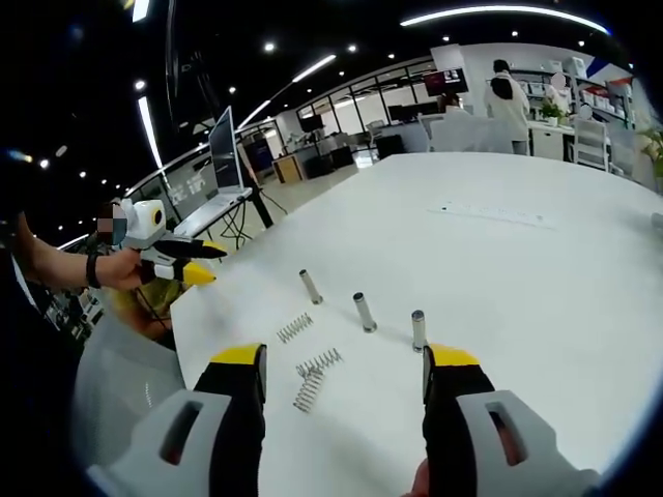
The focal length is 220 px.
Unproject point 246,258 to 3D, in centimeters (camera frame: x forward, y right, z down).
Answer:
(55.0, -25.4, 1.5)

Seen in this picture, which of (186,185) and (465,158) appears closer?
(465,158)

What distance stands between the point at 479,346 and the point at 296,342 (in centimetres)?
22.4

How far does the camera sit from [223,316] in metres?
0.365

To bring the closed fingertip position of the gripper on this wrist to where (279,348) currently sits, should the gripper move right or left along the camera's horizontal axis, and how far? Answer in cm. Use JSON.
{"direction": "left", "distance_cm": 8.8}

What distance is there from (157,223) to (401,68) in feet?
21.700

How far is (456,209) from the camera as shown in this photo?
423 millimetres

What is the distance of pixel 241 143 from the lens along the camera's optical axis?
4951 mm

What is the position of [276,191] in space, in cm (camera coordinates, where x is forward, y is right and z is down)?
(496.2, -155.2, -148.3)

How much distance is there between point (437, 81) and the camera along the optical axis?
2.188 m

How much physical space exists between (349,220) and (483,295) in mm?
370

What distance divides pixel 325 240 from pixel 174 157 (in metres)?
6.294

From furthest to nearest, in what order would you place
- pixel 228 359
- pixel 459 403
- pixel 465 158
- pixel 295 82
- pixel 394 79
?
pixel 394 79
pixel 295 82
pixel 465 158
pixel 228 359
pixel 459 403

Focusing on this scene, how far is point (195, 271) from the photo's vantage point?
0.262m

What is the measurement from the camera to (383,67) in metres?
4.297

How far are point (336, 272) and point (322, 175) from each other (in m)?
4.849

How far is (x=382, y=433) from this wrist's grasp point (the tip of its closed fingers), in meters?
0.109

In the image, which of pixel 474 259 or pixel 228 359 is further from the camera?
pixel 474 259

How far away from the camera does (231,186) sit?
58.0 cm

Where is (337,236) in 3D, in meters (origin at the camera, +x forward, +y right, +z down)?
(0.485, -0.008, -0.036)

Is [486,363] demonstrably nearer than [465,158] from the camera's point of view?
Yes

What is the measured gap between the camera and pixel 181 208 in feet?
14.957

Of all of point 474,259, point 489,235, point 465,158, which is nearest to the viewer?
point 474,259

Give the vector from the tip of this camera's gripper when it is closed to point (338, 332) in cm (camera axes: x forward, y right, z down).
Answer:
(14.1, -0.7, 4.0)

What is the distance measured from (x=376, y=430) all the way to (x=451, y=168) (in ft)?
2.546

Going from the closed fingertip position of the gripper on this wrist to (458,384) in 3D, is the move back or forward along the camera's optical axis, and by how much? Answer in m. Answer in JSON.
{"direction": "back", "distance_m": 0.043}

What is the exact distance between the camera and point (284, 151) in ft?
16.900
